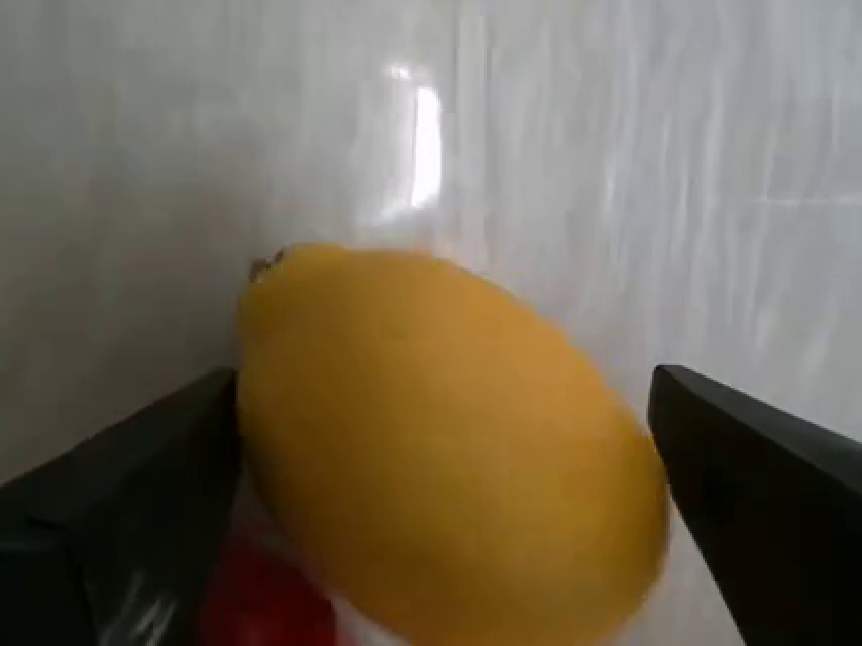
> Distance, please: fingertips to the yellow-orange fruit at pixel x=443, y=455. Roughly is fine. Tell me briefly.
The yellow-orange fruit at pixel x=443, y=455 lies roughly 3 centimetres from the fingertips.
